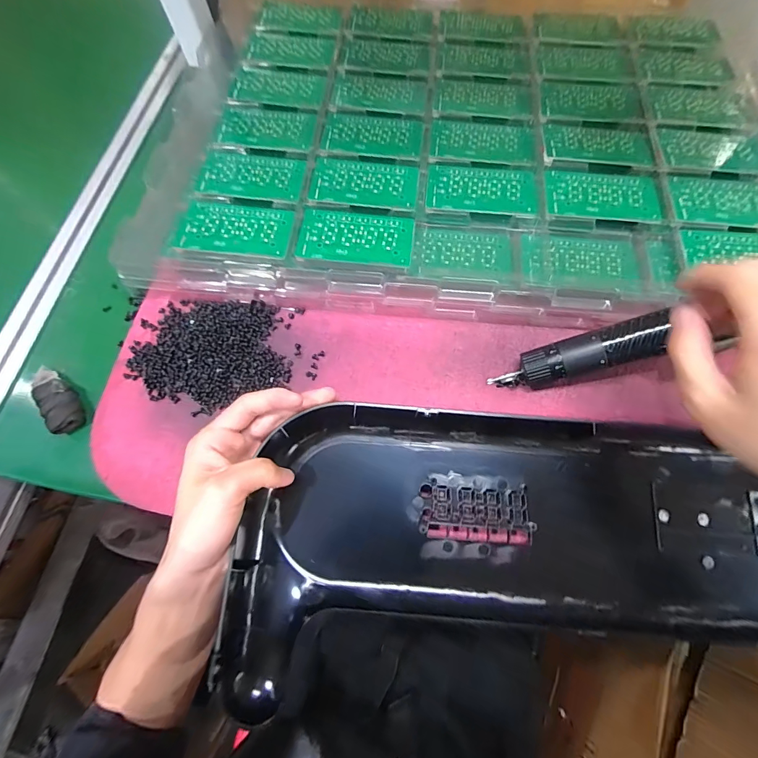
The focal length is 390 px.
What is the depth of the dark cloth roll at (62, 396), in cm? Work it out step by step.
Edges: (41, 367), (74, 432)
Physical size ≈ 6.8 cm
Apparent size = sqrt((74 - 41)^2 + (432 - 367)^2) = 73 px
Distance = focal length * physical size / apparent size = 390 * 6.8 / 73 = 36.3 cm
